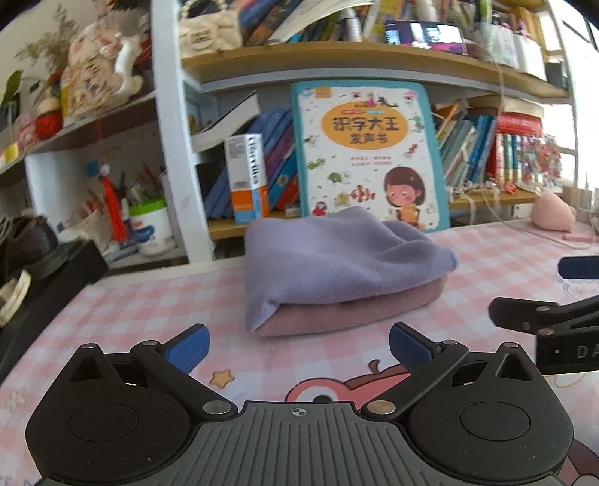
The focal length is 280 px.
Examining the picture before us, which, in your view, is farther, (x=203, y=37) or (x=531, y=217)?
(x=531, y=217)

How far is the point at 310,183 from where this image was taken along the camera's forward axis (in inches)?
16.75

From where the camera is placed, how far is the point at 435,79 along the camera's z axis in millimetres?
472

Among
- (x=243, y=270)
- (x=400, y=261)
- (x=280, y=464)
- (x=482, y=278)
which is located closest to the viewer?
(x=280, y=464)

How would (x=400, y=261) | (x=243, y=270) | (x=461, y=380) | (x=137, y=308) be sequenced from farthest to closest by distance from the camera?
(x=243, y=270) → (x=137, y=308) → (x=400, y=261) → (x=461, y=380)

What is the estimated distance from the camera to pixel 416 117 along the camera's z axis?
16.40 inches

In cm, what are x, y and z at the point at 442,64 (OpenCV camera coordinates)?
(27.4, -37.5, 39.4)

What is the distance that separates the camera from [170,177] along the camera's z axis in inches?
15.15

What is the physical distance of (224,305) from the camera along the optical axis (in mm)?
304

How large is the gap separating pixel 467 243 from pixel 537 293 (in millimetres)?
158

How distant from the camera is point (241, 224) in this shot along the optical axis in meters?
0.457

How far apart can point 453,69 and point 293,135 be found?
0.371 m

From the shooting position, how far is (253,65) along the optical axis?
402mm

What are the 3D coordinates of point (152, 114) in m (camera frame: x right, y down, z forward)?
(-0.342, -0.331, 0.520)

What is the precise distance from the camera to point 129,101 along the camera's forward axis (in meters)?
0.376

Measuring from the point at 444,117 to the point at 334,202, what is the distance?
0.320 m

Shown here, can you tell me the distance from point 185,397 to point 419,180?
45.4 cm

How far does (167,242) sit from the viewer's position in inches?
19.28

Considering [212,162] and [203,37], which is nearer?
[203,37]

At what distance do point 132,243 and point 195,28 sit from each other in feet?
1.426

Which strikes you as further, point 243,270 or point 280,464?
point 243,270

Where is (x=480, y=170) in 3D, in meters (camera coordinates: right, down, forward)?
(0.408, -0.199, 0.519)

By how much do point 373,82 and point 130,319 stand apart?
0.526 m
